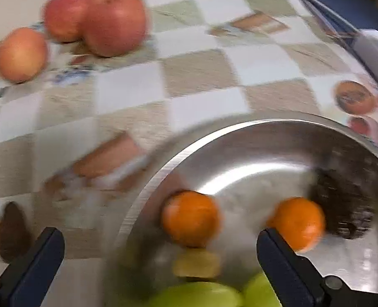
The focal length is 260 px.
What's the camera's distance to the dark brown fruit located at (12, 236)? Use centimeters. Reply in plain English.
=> About 14.8 centimetres.
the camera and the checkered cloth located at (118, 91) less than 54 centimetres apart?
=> Yes.
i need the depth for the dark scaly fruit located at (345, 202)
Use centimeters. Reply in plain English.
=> Looks like 14.4 centimetres.
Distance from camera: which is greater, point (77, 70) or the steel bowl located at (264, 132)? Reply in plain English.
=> Probably point (77, 70).
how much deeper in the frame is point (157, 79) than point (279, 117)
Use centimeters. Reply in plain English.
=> Point (157, 79) is 5.8 centimetres farther back.
